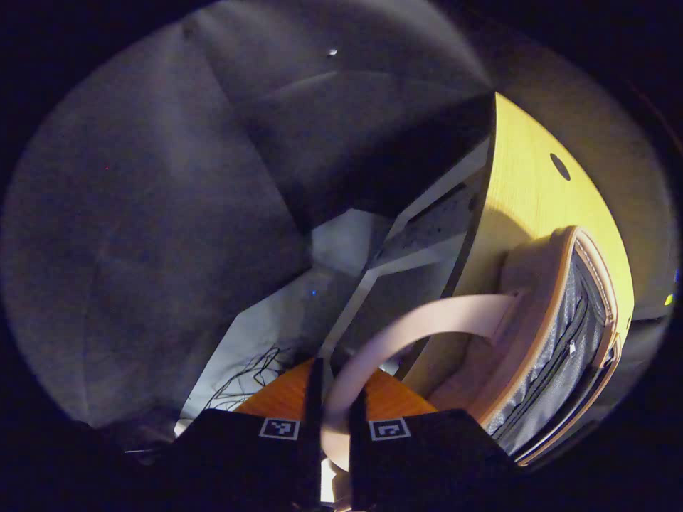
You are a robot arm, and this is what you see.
Range to the surface at (383,395)? [m]

That's 0.091 m.

Who's farther from the camera here, the surface at (491,206) or the surface at (262,363)?

Farther: the surface at (262,363)

camera to the surface at (360,272) longer than camera to the surface at (250,321)? (yes/no)

yes

How much is the distance from the surface at (262,363) to the surface at (271,365)? [m]

Close to 0.038 m.

